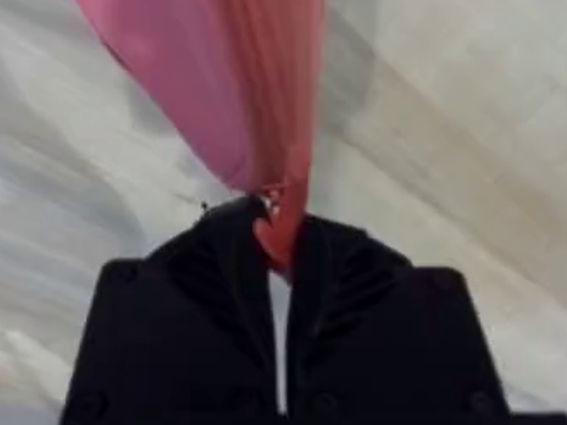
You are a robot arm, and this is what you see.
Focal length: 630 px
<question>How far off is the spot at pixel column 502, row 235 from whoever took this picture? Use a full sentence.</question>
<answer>Seen from the camera, the spot at pixel column 502, row 235 lies at a depth of 0.384 meters.</answer>
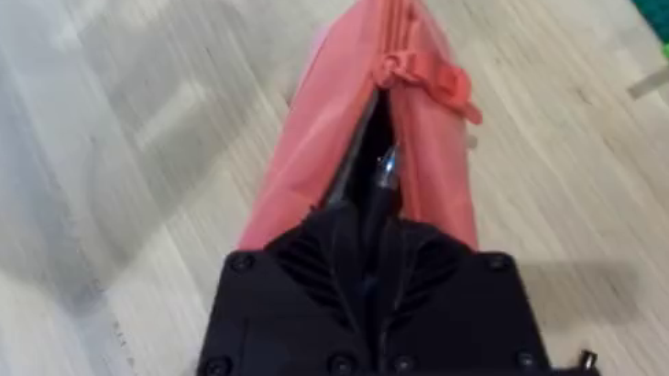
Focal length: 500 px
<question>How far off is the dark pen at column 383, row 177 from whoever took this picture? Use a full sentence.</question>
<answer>Seen from the camera, the dark pen at column 383, row 177 lies at a depth of 0.200 meters.</answer>
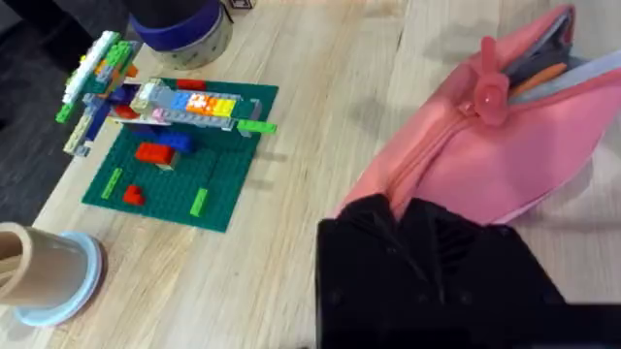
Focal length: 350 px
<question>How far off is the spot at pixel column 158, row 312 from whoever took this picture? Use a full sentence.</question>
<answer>Seen from the camera, the spot at pixel column 158, row 312 lies at a depth of 0.282 meters.</answer>
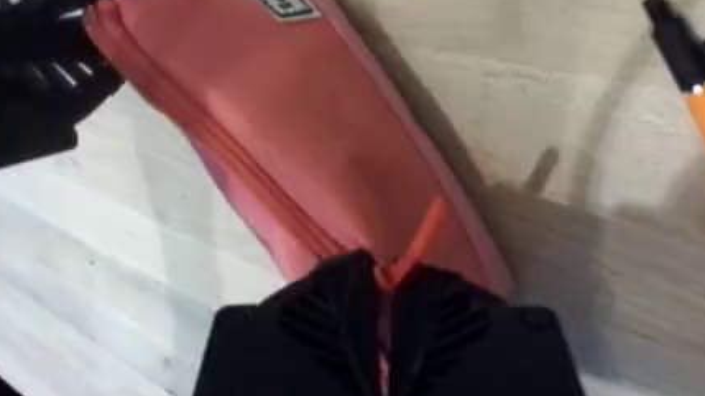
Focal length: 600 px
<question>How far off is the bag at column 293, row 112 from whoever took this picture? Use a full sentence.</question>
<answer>Seen from the camera, the bag at column 293, row 112 lies at a depth of 0.215 meters.</answer>
